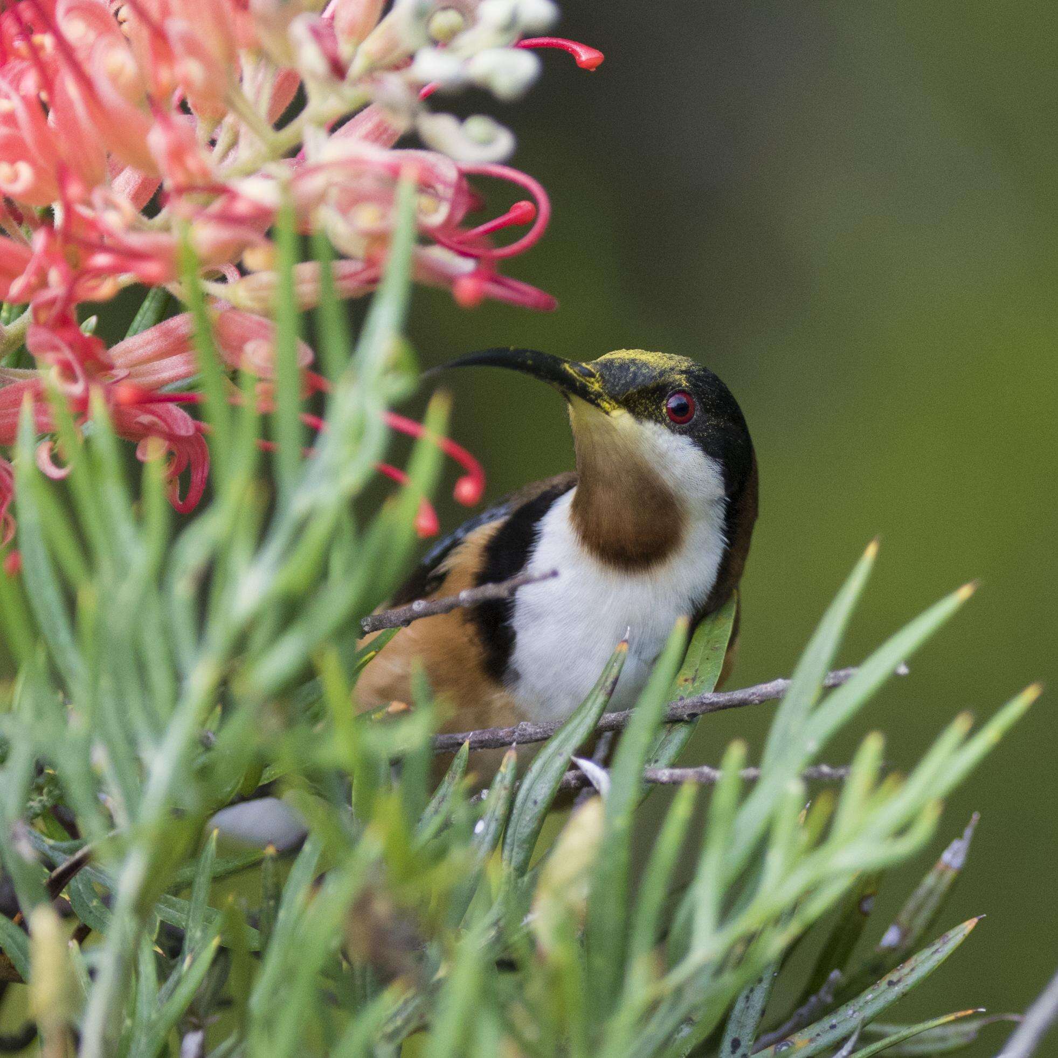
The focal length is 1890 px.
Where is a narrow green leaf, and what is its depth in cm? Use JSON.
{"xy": [619, 829], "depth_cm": 19.4}
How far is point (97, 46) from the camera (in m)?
0.22
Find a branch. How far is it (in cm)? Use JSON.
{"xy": [620, 717], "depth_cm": 26.7}
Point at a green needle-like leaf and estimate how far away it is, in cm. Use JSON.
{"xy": [554, 767], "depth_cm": 23.1}
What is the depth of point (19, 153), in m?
0.22
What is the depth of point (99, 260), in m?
0.21
